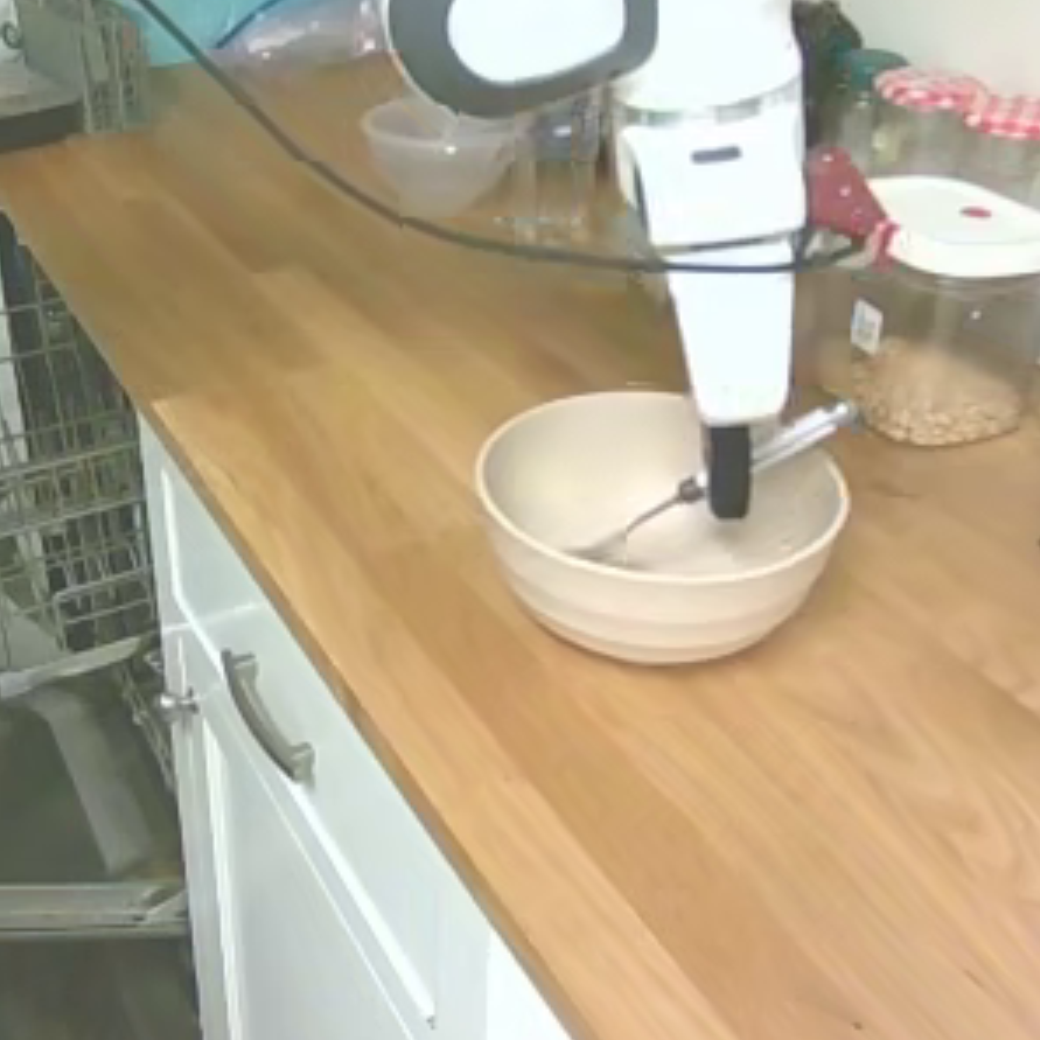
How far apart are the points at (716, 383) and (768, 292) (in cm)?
4.4
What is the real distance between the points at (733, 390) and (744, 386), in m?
0.005
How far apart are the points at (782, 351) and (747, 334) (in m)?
0.017
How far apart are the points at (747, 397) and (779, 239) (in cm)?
6.6
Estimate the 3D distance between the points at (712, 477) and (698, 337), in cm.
14.8
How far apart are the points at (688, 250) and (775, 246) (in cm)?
3.5
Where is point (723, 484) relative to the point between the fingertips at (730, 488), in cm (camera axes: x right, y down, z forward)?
-0.7, -0.2, -1.2
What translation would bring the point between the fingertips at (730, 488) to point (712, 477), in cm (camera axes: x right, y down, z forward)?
-1.3, -0.6, -1.5
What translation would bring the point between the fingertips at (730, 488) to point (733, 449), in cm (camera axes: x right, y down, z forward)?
-0.5, -2.0, -2.8
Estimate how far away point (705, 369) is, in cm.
56.3
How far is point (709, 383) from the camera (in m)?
0.565
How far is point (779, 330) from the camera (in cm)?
55.2
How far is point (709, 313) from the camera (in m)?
0.553
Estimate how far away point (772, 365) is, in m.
0.559
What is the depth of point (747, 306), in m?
0.550
